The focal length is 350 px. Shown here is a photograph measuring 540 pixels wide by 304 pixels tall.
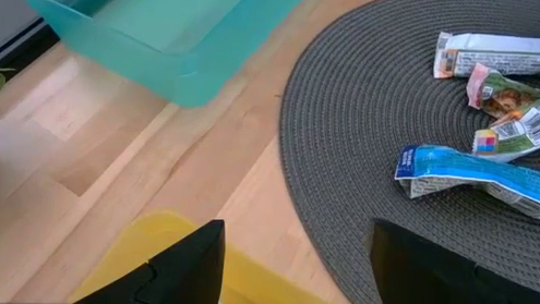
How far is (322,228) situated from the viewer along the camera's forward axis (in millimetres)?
238

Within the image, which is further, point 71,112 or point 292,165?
point 71,112

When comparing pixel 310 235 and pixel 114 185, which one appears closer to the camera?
pixel 310 235

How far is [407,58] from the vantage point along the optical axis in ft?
1.073

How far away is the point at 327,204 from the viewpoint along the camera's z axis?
24.8 cm

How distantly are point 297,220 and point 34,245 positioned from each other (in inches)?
7.17

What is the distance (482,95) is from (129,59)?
0.921ft

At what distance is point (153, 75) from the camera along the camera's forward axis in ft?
0.909

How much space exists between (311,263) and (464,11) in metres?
0.300

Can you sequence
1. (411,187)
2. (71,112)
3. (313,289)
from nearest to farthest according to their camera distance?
(313,289) < (411,187) < (71,112)

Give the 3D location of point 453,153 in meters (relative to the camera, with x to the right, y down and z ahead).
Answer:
(0.120, 0.001, 0.237)

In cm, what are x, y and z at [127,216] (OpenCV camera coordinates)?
(-10.1, 4.6, 24.3)

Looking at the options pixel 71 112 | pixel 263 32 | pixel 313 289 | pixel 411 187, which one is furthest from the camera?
pixel 263 32

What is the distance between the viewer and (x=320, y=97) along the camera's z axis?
0.990ft

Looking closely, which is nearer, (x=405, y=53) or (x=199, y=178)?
(x=199, y=178)

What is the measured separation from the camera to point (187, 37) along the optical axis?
34.4cm

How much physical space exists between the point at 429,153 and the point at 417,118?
2.22 inches

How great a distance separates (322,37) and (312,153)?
13.1 centimetres

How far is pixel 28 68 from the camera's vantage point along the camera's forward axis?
0.322 m

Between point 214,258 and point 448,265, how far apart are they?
53 millimetres

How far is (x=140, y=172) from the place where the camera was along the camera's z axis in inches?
10.33

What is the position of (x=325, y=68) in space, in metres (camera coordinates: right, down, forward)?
(0.049, -0.074, 0.320)

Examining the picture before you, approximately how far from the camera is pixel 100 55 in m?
0.302
